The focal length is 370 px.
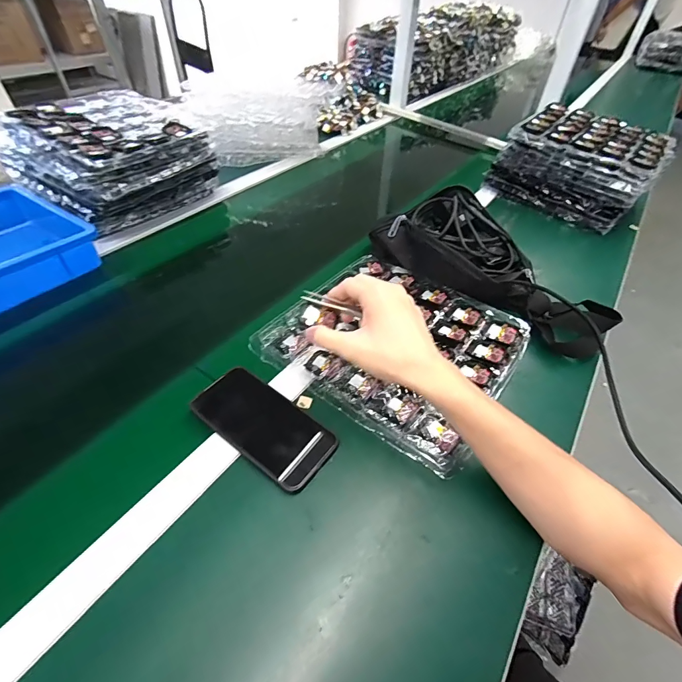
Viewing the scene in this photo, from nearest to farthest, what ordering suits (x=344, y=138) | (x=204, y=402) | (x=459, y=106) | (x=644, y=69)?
(x=204, y=402)
(x=344, y=138)
(x=459, y=106)
(x=644, y=69)

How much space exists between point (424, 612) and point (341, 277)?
43.2cm

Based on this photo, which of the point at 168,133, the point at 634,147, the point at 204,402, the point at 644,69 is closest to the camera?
the point at 204,402

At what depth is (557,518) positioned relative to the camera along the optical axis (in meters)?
0.322

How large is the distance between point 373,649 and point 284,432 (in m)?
0.205

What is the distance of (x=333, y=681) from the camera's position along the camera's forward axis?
0.277 metres

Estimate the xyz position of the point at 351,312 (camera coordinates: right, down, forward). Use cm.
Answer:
(1.2, -3.0, 40.4)

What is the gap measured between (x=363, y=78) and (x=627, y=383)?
149.6 cm

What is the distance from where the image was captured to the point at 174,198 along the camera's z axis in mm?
733

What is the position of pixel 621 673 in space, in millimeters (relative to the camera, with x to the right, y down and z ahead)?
(652, 773, 803)

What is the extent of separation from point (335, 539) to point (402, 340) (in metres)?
0.198

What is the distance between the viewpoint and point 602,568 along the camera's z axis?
0.310 m

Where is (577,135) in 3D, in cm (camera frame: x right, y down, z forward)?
(49.0, -42.4, 76.1)

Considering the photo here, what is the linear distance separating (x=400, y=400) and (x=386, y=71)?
1.378m

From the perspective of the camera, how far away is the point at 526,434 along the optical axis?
338 mm

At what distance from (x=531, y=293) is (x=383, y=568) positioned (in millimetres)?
427

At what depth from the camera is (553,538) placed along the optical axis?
0.330 metres

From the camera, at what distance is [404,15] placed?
1055mm

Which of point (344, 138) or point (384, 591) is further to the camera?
point (344, 138)

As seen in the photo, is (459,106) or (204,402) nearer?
(204,402)

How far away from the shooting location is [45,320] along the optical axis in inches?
29.14

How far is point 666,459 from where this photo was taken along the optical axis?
122.7cm
